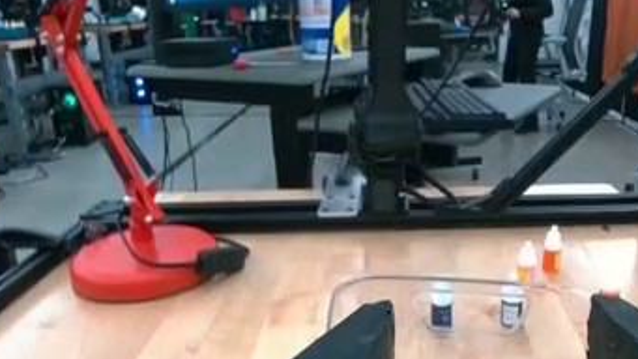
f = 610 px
Query: What is the depth value of the spot at <143, 268>?
Result: 0.63 metres
Query: Which of these two is further from the camera: the spot at <34, 242>, the spot at <49, 109>?
Result: The spot at <49, 109>
Query: For this image, determine the depth of the spot at <182, 30>.
Result: 1.26 metres
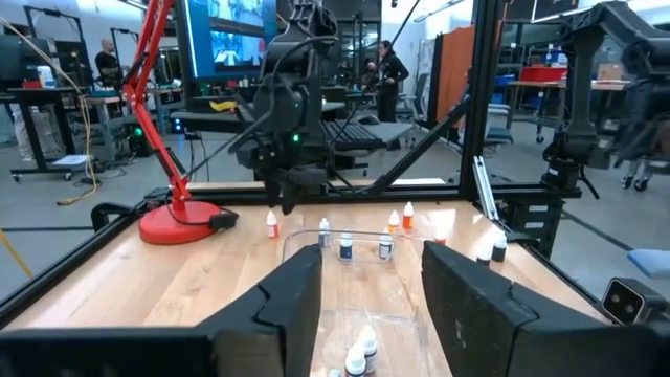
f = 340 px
Query: What is the depth value of the spot at <245, 288>?
Result: 0.46 metres
Query: Which of these two is further from the camera: the spot at <215, 260>, the spot at <500, 346>?
Result: The spot at <215, 260>
Query: For this image, determine the depth of the spot at <260, 238>.
Result: 0.60 metres
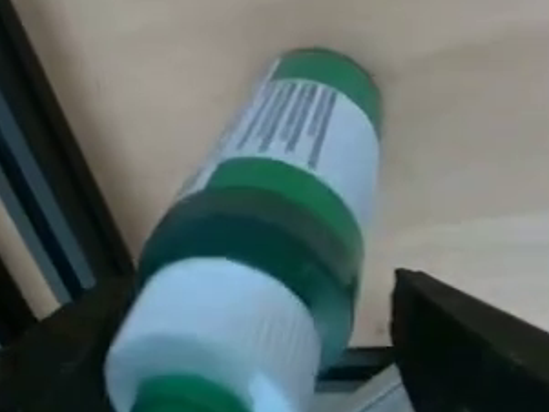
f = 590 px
Query: What is the depth value of the spot at <515, 141>?
Result: 0.16 metres
Query: Which of these two is further from the camera: the spot at <405, 42>, the spot at <374, 321>?
Result: The spot at <374, 321>
Query: For this image, determine the depth of the spot at <172, 24>.
Result: 0.16 metres
